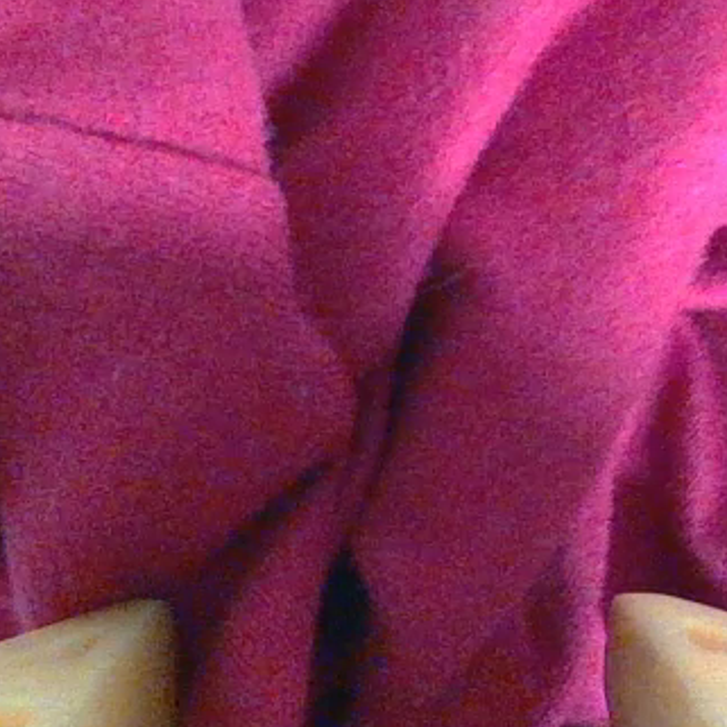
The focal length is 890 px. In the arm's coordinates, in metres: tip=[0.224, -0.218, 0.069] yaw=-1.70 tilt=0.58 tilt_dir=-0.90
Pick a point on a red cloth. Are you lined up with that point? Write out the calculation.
Red cloth: at (381, 220)
Where the gripper would land: (393, 636)
Offset right in the picture ~ -0.006 m
Offset up in the picture ~ 0.043 m
Picture right, in the arm's axes = (cos(yaw), sin(yaw)) = (cos(-1.70), sin(-1.70)) = (-0.129, -0.992)
Picture up, in the arm's axes = (-sin(yaw), cos(yaw)) = (0.992, -0.129)
Move = offset right * picture right + offset up * picture up = -0.006 * (-0.129, -0.992) + 0.043 * (0.992, -0.129) = (0.043, 0.000) m
Goal = tip + move = (0.224, -0.218) + (0.043, 0.000) = (0.267, -0.218) m
Length of the move = sqrt(0.043**2 + 0.000**2) = 0.043 m
Lined up (within 0.02 m)? 0.043 >= 0.02, so no
